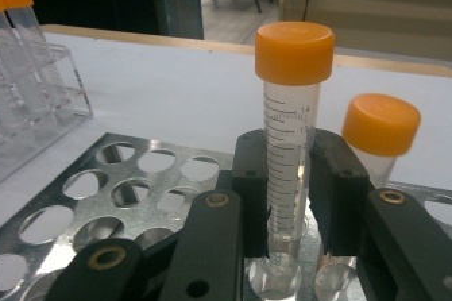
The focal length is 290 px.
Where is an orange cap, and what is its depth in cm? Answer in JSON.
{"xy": [383, 118], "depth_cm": 8.0}
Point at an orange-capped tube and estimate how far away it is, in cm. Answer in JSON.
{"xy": [293, 43], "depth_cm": 6.8}
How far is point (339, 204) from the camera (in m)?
0.077
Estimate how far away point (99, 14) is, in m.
1.285
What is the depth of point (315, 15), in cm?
147.2
